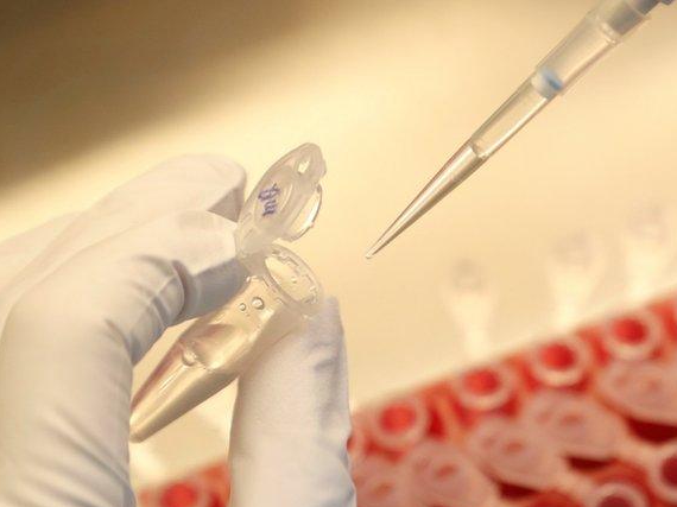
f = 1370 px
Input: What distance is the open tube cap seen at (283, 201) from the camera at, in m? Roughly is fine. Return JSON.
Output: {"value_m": 0.20}
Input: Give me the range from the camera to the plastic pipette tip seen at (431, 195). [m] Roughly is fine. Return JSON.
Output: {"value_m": 0.21}
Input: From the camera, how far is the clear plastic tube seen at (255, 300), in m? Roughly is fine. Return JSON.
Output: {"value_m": 0.21}
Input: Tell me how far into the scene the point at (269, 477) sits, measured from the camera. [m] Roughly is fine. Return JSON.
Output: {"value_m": 0.21}
